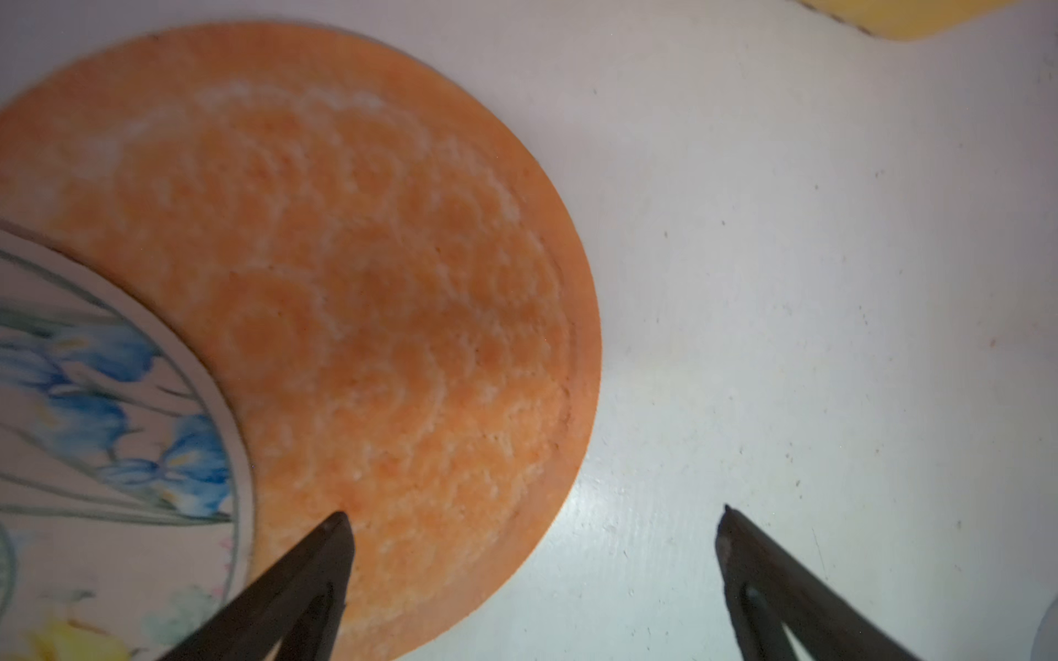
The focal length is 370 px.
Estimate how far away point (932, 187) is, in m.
0.243
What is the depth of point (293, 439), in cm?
12.9
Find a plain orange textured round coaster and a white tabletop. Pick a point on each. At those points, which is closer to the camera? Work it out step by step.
Plain orange textured round coaster: at (356, 275), depth ≈ 13.1 cm
White tabletop: at (802, 286), depth ≈ 21.1 cm
Comparison: 13.1 < 21.1
Closer to the camera: plain orange textured round coaster
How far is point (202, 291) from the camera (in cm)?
11.7
